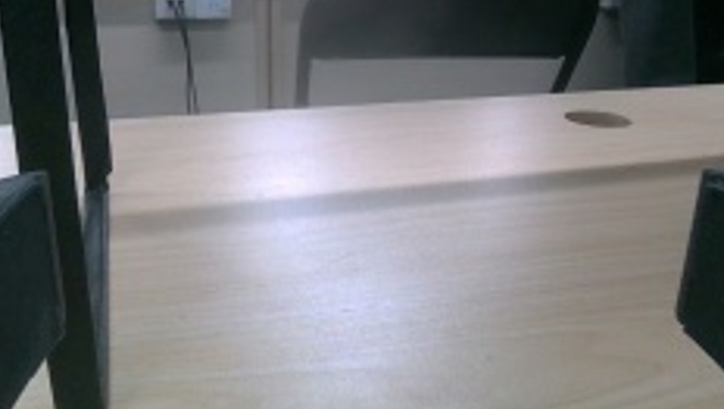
From this vantage point, how far off is the black shelf leg at x=51, y=107? Roughly is fine. Say it as you would aloud.
fifteen centimetres
What's the distance from my viewpoint to the surface at x=248, y=401? Roughly is fine. Say it as you would aloud.
twenty-one centimetres
does the camera sit more than 10 centimetres from the surface at x=610, y=335
yes
Depth estimate for the surface at x=447, y=248, please. Roughly is fine. Say it as you would aloud.
thirty-one centimetres
How far is the black shelf leg at x=51, y=107 away from the surface at x=600, y=263? Roughly is fine. Say it as you would aloud.
twenty-four centimetres
Does the surface at x=357, y=173 or the surface at x=104, y=148 sit farther from the camera?
the surface at x=357, y=173
